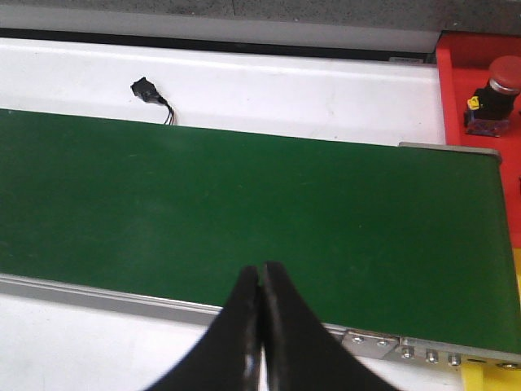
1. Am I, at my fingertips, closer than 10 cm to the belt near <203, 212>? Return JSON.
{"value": false}
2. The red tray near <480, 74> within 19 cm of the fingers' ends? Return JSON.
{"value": false}
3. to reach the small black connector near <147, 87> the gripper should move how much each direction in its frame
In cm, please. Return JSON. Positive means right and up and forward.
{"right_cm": -13, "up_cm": 2, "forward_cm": 37}
